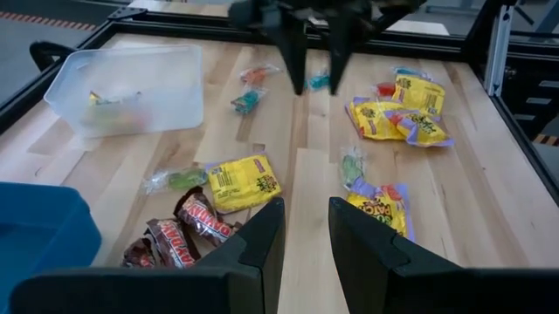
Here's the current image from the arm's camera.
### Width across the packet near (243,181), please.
2.9 inches

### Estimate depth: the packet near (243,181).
13.2 inches

